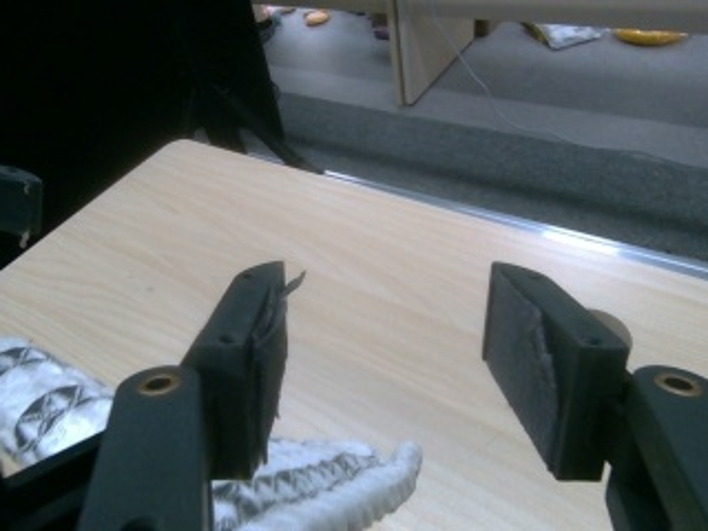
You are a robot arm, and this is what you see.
So is the point at x=552, y=109 further from the camera than 700 millimeters, would you say?
Yes.
Give me the range from the camera to the sock at pixel x=29, y=405. Use millimetres. A rough figure will do. Leave out the unit.
139
I want the one farther from the camera, the point at x=704, y=109 or the point at x=452, y=366.
point at x=704, y=109
From where the camera stands, is the point at x=71, y=302 or the point at x=487, y=27 closer?
point at x=71, y=302
What's the distance to the point at x=662, y=175 from the camera position? Use millimetres. A rough figure will do. Leave out the unit.
1294
camera to the point at x=49, y=74 distance pls
Use millimetres. A rough figure will do. Leave out the unit.
1088
